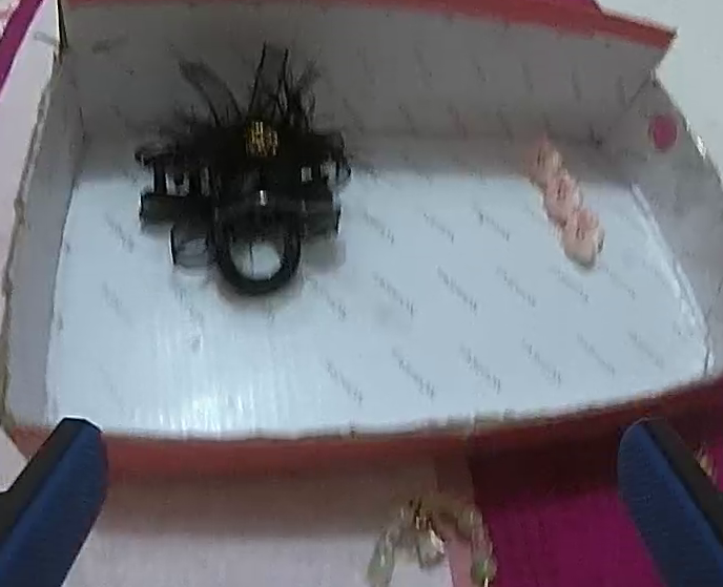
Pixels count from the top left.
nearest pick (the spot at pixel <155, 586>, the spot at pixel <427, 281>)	The spot at pixel <155, 586>.
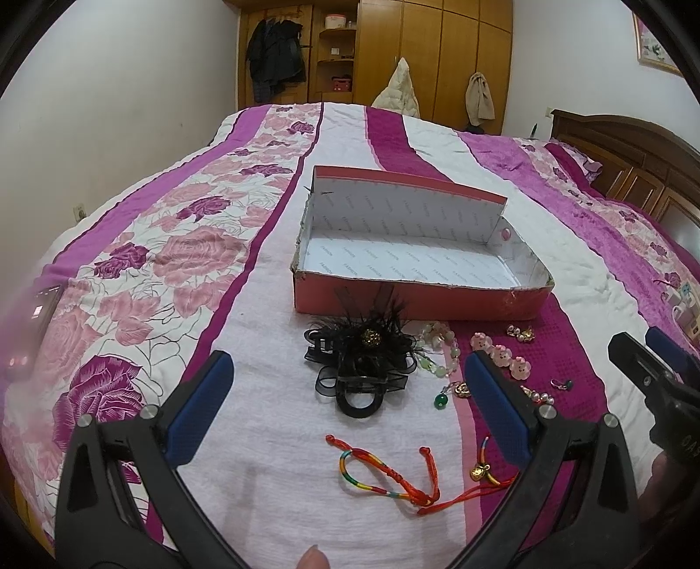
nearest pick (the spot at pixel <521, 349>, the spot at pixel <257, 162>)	The spot at pixel <521, 349>.
